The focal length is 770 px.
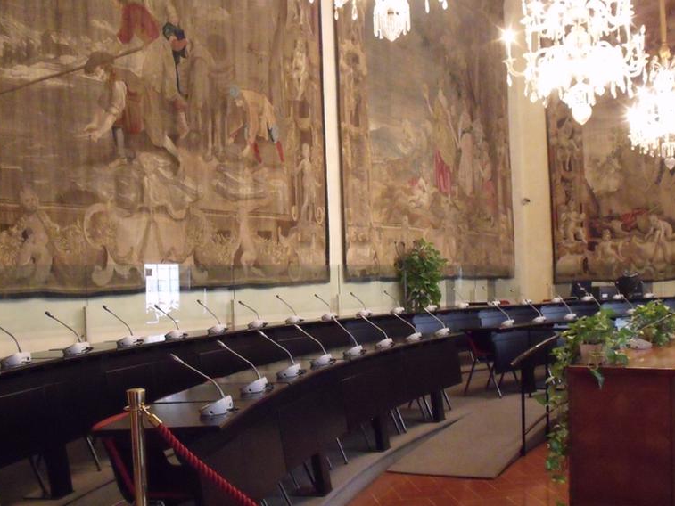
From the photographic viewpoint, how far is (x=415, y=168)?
14.7 meters

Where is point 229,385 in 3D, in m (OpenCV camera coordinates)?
(-0.70, 0.86, 5.00)

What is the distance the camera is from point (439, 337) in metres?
8.51

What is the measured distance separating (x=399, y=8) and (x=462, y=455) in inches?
155

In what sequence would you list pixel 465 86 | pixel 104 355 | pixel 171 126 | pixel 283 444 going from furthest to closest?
pixel 465 86
pixel 171 126
pixel 104 355
pixel 283 444

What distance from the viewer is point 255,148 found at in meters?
10.4

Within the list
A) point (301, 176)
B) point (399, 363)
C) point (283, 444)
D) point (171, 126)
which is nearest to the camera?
point (283, 444)

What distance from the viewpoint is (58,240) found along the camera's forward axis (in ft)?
24.4

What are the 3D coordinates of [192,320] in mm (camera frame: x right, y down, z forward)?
(-1725, 799, 9083)

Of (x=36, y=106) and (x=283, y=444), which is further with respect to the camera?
(x=36, y=106)

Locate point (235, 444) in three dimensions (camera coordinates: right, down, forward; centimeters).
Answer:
(-56, 105, 422)

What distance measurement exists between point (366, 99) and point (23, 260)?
7490 millimetres

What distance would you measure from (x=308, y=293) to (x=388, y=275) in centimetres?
244

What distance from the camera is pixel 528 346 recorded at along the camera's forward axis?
33.0 ft

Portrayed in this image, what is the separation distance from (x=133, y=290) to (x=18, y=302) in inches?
58.0

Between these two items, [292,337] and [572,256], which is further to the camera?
[572,256]

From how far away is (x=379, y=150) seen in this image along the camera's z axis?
44.3 feet

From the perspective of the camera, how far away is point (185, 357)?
7.30 meters

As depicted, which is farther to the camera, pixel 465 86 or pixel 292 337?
pixel 465 86

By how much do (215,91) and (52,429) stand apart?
554cm

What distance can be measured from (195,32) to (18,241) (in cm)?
381

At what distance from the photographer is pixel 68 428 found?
5.50m

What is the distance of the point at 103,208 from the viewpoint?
7.98m
